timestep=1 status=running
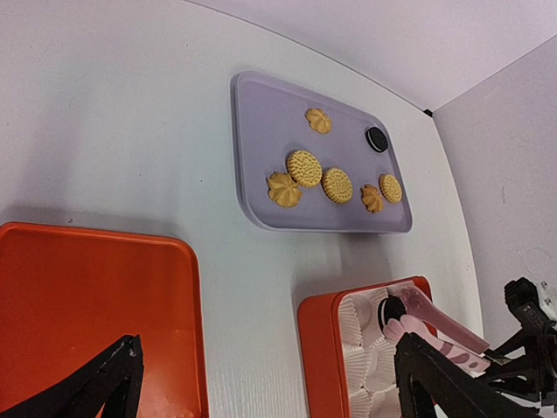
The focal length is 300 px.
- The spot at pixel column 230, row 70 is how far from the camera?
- around 36.5 centimeters
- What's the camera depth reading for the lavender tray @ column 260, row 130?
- around 35.5 centimeters
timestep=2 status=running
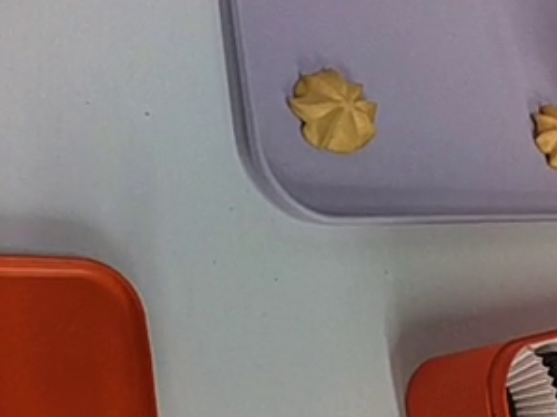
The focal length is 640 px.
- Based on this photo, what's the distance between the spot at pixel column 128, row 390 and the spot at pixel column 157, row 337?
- around 2.4 centimeters
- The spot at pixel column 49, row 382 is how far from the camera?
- around 20.5 centimeters
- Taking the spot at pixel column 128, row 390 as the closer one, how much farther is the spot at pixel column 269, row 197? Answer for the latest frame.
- around 5.3 centimeters
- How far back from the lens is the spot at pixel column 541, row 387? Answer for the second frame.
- around 26.9 centimeters
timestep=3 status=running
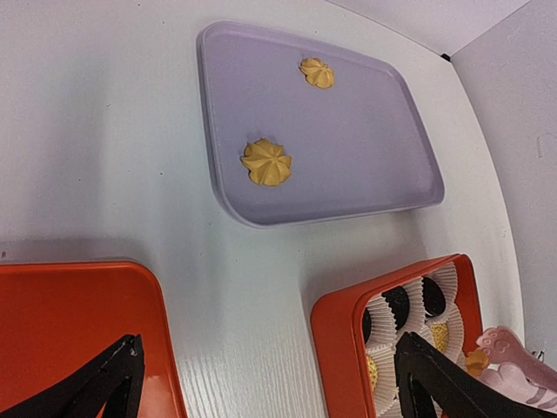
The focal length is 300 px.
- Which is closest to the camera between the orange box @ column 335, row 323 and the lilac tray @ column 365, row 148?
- the orange box
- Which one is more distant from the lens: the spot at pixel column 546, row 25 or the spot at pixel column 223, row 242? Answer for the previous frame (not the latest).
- the spot at pixel column 546, row 25
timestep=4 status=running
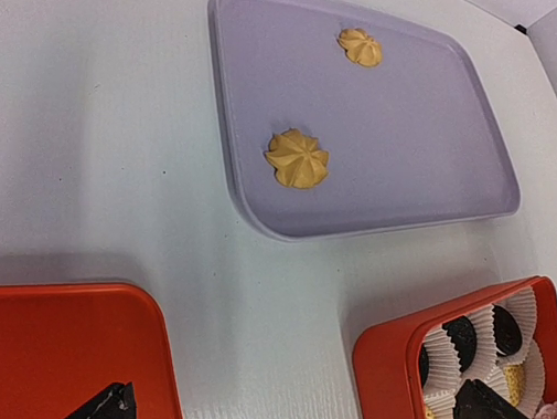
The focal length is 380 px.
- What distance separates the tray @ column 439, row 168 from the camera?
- around 31.2 centimeters
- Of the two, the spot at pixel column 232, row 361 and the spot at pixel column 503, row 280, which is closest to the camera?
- the spot at pixel column 232, row 361
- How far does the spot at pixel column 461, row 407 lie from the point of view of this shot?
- around 8.6 centimeters
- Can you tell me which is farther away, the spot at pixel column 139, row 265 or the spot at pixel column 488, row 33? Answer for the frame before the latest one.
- the spot at pixel column 488, row 33
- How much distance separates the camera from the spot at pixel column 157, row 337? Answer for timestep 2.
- around 23.1 centimeters
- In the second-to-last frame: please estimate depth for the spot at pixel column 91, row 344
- around 15.5 centimeters
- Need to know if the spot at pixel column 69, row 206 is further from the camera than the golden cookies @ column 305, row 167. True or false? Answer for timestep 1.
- false
